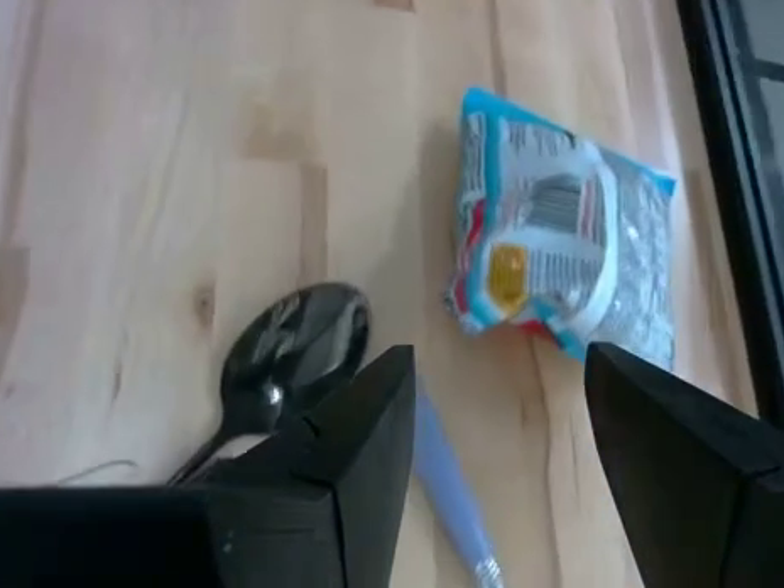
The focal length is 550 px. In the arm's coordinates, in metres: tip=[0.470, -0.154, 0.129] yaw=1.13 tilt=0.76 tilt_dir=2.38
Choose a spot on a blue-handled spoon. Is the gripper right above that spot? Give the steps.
Blue-handled spoon: pixel (298, 355)
Going straight down, the gripper lands at: (389, 435)
Gap right in the image ≈ -0.040 m
Gap up in the image ≈ 0.029 m
Image right, in the arm's axes = (cos(yaw), sin(yaw)) = (cos(1.13), sin(1.13)) = (0.427, 0.904)
Image up, in the arm's axes = (-sin(yaw), cos(yaw)) = (-0.904, 0.427)
Move = gap right × image right + gap up × image up = -0.040 × (0.427, 0.904) + 0.029 × (-0.904, 0.427) = (-0.043, -0.024) m
Target = tip + move = (0.470, -0.154) + (-0.043, -0.024) = (0.427, -0.178) m
Distance to move = √((-0.043)² + (-0.024)²) = 0.049 m
Lined up (within 0.02 m)? 0.049 ≥ 0.02, so no
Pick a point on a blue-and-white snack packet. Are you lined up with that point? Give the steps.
Blue-and-white snack packet: pixel (561, 247)
Going straight down, the gripper lands at: (389, 435)
Gap right in the image ≈ 0.053 m
Gap up in the image ≈ 0.067 m
Image right, in the arm's axes = (cos(yaw), sin(yaw)) = (cos(1.13), sin(1.13)) = (0.427, 0.904)
Image up, in the arm's axes = (-sin(yaw), cos(yaw)) = (-0.904, 0.427)
Move = gap right × image right + gap up × image up = 0.053 × (0.427, 0.904) + 0.067 × (-0.904, 0.427) = (-0.038, 0.077) m
Target = tip + move = (0.470, -0.154) + (-0.038, 0.077) = (0.432, -0.077) m
Distance to move = √((-0.038)² + 0.077²) = 0.086 m
Lined up (within 0.02 m)? 0.086 ≥ 0.02, so no
